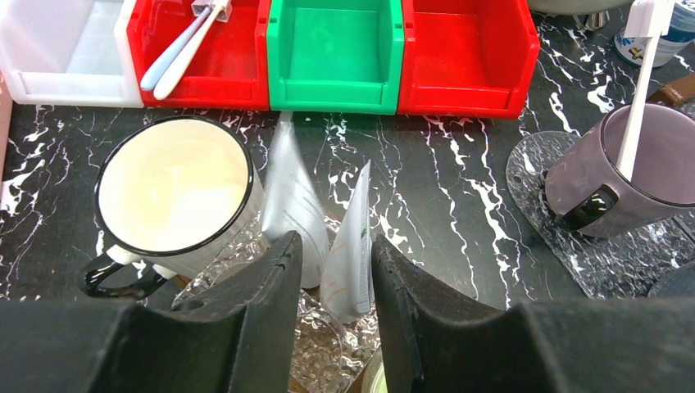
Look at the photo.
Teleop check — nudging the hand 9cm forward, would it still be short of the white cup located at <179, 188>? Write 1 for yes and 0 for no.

0

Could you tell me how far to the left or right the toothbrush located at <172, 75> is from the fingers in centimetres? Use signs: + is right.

-14.8

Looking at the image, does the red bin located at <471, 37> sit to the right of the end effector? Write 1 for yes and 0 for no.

1

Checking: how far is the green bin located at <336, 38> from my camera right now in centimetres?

40.6

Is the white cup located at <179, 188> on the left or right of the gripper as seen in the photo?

left

